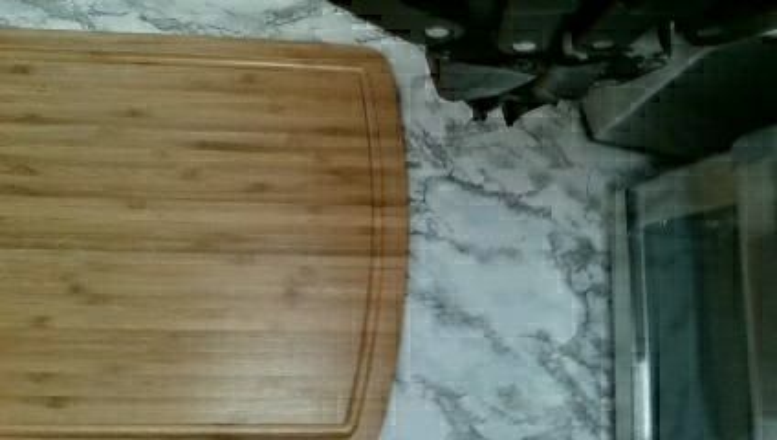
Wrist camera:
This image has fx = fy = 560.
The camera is 42 centimetres above the work surface.
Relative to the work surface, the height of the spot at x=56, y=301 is 2 centimetres.
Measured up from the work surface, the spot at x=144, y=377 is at 2 centimetres.
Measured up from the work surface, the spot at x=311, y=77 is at 2 centimetres.
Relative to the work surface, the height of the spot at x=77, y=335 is 2 centimetres.
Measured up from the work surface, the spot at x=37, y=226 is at 2 centimetres.
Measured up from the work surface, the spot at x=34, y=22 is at 0 centimetres.
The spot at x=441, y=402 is 0 centimetres above the work surface.
